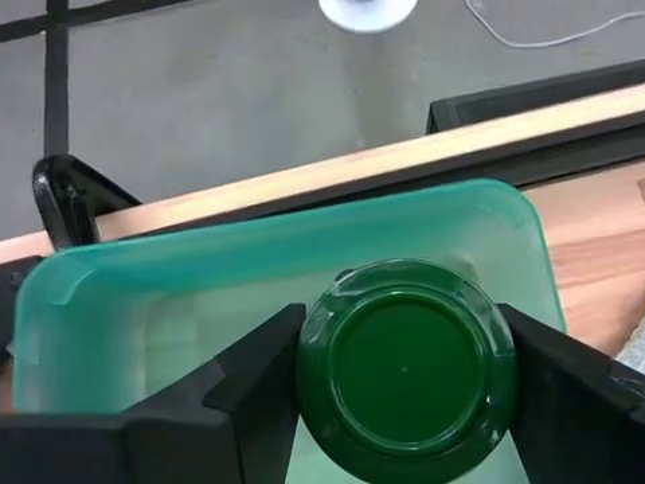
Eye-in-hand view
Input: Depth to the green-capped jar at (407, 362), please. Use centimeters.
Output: Roughly 8.2 cm.
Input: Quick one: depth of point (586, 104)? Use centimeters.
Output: 21.5 cm, roughly.
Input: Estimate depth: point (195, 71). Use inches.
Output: 50.5 in.
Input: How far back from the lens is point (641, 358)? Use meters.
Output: It's roughly 0.172 m from the lens.
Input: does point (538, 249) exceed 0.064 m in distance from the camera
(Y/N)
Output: Y
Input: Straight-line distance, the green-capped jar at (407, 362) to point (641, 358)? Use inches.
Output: I'd say 6.0 in.
